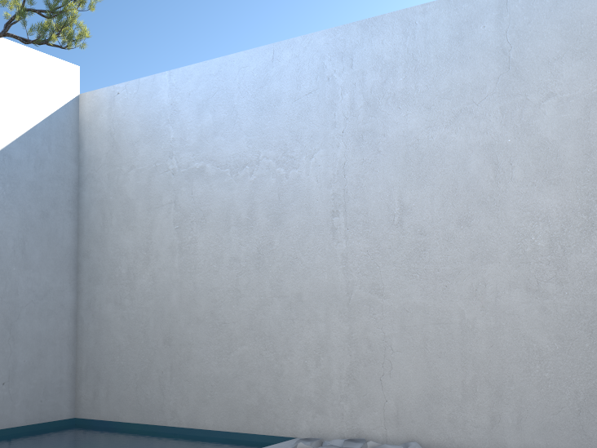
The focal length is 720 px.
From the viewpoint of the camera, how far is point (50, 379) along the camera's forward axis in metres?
5.67

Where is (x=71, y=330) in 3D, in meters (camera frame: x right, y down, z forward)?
(-1.89, 0.88, 5.90)

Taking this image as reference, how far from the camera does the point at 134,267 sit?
5.67 meters

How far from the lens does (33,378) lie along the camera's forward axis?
18.1ft

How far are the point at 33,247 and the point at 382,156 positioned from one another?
2878 millimetres

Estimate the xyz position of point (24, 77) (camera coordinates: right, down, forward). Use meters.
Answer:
(-2.19, -1.17, 5.72)

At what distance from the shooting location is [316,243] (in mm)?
4852

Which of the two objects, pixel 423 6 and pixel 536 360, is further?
pixel 423 6

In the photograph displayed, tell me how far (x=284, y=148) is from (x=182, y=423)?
2.15m

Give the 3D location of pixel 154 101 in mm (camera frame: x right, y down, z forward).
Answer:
(-1150, -977, 5743)

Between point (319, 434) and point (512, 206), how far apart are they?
1.89m

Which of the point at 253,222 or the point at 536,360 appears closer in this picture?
the point at 536,360

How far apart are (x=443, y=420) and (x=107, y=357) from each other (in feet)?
9.19

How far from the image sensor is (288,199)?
500 centimetres

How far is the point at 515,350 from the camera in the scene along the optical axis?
4.12 m

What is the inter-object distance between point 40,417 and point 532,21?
177 inches

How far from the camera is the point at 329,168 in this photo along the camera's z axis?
486 centimetres

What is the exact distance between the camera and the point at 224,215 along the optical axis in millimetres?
5269

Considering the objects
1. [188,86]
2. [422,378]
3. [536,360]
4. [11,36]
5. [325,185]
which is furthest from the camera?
[188,86]

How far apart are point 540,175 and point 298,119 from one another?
1.68 m

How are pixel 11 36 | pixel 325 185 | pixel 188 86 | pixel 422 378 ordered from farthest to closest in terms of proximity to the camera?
pixel 188 86
pixel 325 185
pixel 422 378
pixel 11 36

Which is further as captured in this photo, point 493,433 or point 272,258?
point 272,258

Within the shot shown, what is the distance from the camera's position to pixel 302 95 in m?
5.03
